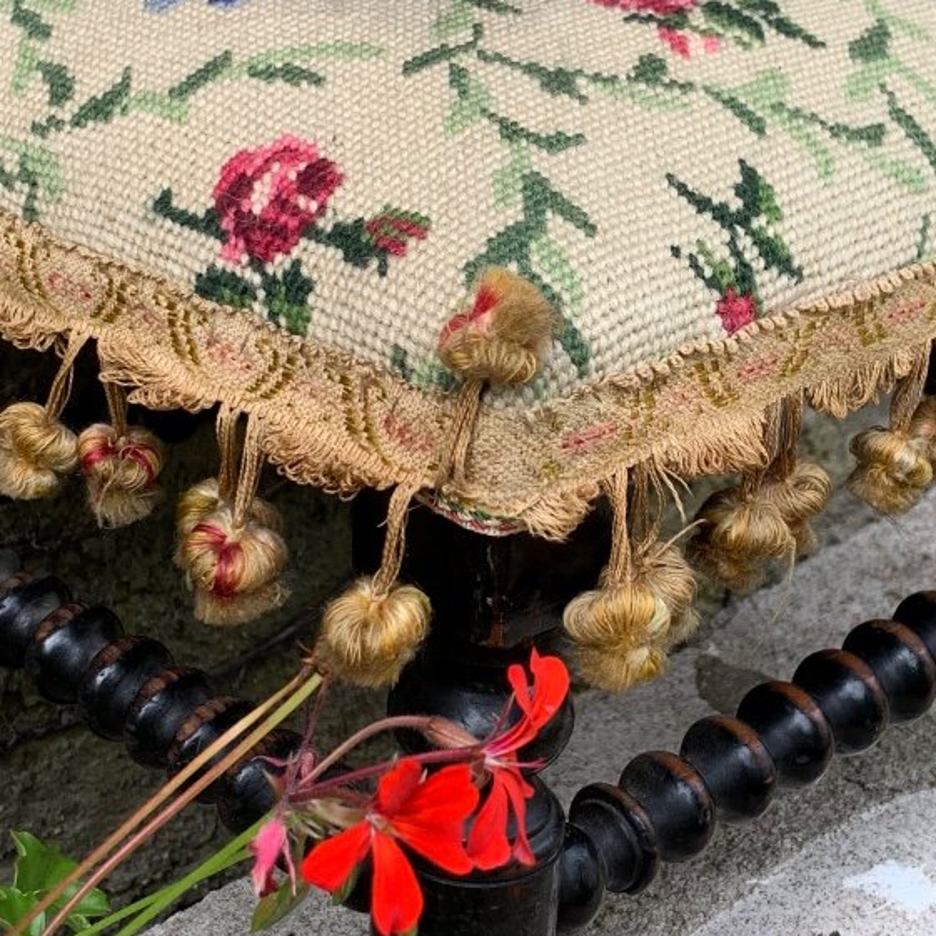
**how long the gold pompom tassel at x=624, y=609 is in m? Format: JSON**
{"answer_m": 0.041}

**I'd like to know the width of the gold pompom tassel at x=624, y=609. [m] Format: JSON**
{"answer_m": 0.023}

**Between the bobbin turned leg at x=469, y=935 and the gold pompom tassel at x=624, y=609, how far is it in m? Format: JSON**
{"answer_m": 0.079}

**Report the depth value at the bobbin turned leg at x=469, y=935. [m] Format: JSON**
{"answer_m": 0.559}

